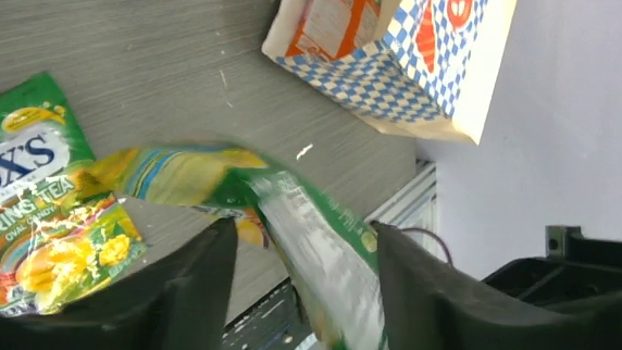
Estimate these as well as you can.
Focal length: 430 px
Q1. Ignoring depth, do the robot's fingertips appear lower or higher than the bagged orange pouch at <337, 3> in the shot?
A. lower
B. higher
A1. A

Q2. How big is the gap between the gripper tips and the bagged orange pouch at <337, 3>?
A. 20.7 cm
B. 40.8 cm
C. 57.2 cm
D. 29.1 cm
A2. B

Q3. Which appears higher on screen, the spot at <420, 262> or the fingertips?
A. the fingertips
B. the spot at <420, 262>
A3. A

